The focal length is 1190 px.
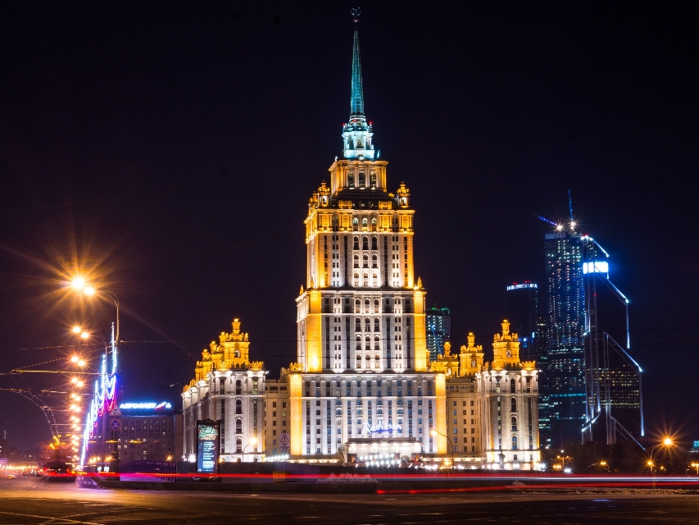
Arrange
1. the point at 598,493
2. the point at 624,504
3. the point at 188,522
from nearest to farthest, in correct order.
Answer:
the point at 188,522, the point at 624,504, the point at 598,493

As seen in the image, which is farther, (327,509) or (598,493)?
(598,493)

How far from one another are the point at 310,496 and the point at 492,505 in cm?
1550

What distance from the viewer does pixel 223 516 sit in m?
50.8

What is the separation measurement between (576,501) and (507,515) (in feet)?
43.1

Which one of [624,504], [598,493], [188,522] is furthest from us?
[598,493]

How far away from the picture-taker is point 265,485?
78805 mm

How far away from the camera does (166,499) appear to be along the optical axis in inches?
2627

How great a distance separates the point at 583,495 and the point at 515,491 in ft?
25.1

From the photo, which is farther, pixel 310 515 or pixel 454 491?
pixel 454 491

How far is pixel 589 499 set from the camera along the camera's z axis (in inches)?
2509

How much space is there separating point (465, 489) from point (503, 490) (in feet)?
8.28

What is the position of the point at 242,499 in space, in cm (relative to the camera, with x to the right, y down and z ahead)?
(-606, 1345, 6756)

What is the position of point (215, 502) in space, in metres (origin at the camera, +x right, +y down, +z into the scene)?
(-7.15, 12.83, 63.60)

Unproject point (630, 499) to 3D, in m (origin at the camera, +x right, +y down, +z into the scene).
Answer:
(15.29, 12.86, 64.42)

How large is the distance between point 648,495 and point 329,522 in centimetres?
2955

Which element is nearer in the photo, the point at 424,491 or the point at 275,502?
the point at 275,502

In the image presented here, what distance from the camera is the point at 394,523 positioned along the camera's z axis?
45.6 metres

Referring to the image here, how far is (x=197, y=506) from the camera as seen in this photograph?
59135 mm

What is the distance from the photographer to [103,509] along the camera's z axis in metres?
55.0

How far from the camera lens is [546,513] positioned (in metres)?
51.4

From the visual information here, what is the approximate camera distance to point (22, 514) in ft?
168

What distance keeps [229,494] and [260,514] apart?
988 inches
